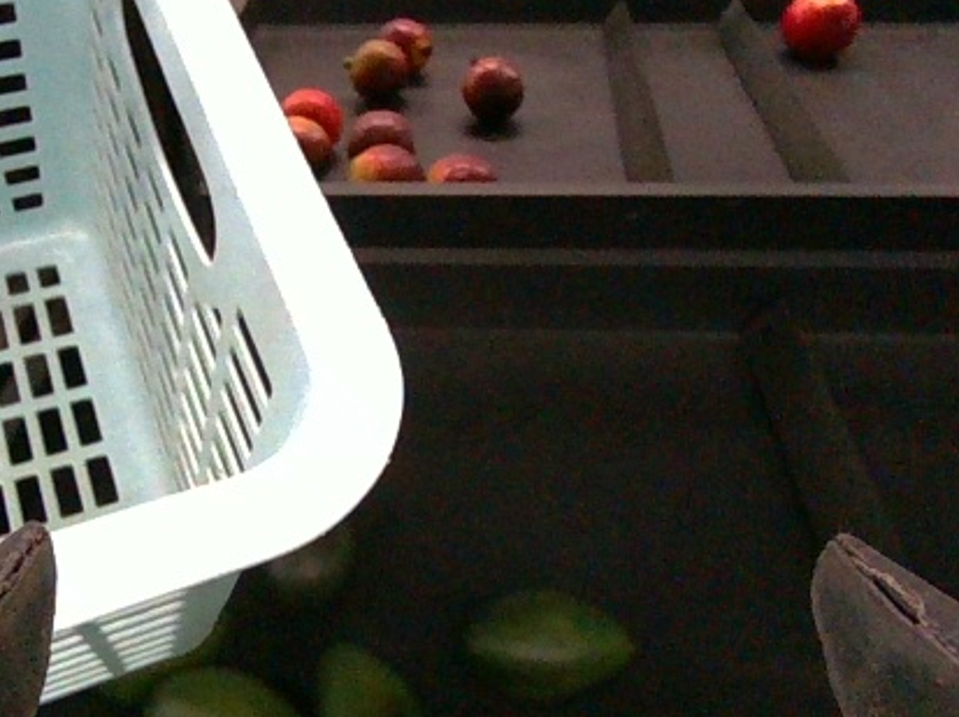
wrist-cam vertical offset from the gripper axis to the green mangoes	0.31 m down
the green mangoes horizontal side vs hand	Right
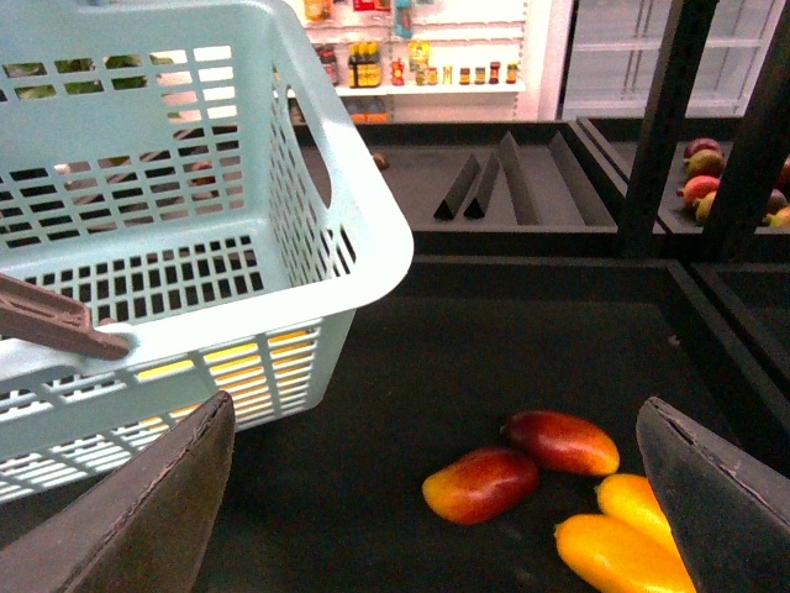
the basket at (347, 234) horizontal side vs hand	Left
